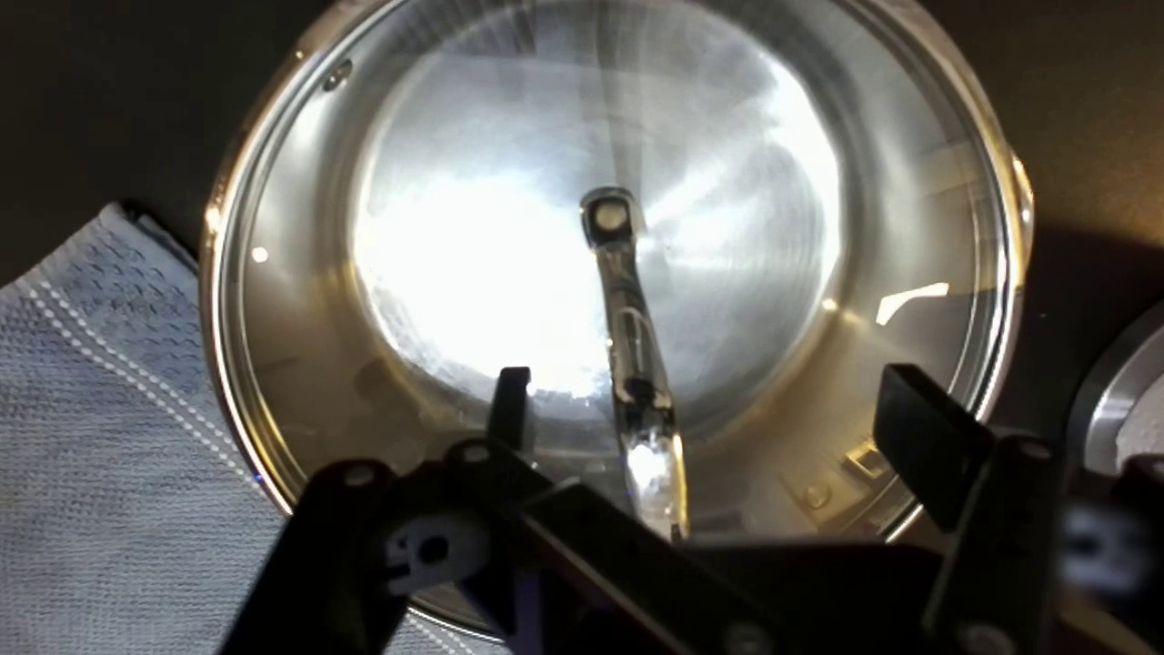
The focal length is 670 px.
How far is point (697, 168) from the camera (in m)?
0.30
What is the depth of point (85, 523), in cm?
34.7
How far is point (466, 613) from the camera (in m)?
0.25
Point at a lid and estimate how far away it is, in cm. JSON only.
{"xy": [797, 146], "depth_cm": 29.4}
